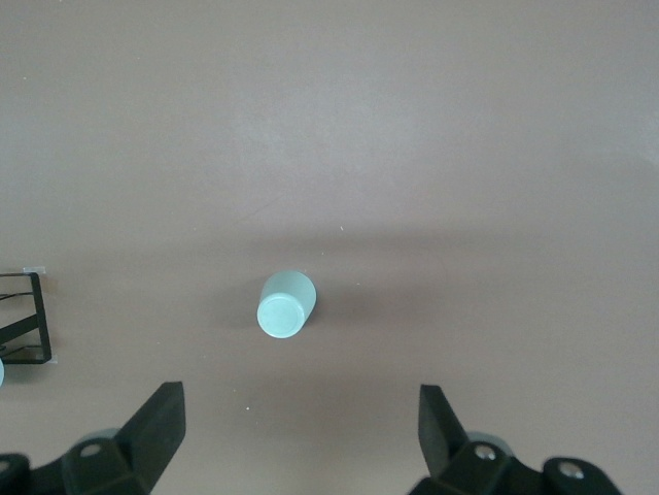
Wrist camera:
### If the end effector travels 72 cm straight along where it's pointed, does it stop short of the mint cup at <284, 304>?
No.

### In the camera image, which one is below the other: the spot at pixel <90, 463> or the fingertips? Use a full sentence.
The spot at pixel <90, 463> appears below the fingertips in the camera image.

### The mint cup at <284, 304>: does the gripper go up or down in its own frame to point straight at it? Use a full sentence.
In the gripper frame, the vertical direction toward the mint cup at <284, 304> is down.

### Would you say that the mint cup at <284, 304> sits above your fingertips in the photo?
Yes.

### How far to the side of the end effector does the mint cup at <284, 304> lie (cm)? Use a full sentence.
Centering the tool tip on the mint cup at <284, 304> calls for a sideways translation of 4.2 cm to the left.

